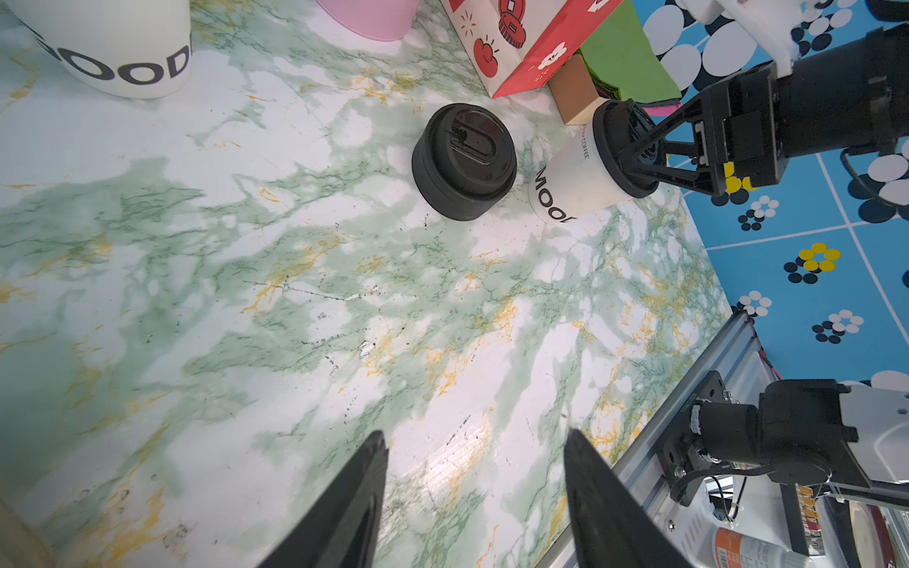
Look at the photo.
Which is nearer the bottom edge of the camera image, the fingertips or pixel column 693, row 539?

pixel column 693, row 539

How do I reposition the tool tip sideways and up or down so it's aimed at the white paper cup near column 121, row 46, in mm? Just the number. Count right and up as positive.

(-178, 107)

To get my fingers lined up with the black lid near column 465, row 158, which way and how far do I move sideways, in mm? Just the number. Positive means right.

-4

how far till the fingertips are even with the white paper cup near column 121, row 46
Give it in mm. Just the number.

132

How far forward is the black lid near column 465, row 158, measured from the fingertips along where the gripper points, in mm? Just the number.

205

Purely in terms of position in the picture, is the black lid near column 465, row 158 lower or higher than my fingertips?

higher

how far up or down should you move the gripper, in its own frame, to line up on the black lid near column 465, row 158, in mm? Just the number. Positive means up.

43

